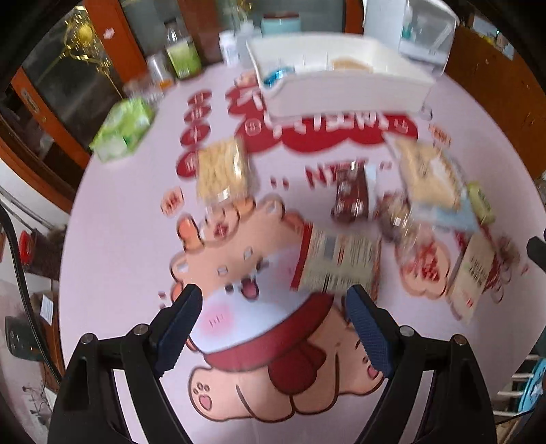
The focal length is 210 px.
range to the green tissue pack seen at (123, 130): 12.1 in
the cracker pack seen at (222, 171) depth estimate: 9.1 in
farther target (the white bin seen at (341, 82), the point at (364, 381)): The white bin seen at (341, 82)
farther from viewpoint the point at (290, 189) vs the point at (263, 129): The point at (263, 129)
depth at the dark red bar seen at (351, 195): 8.7 in
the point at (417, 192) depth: 7.9 in
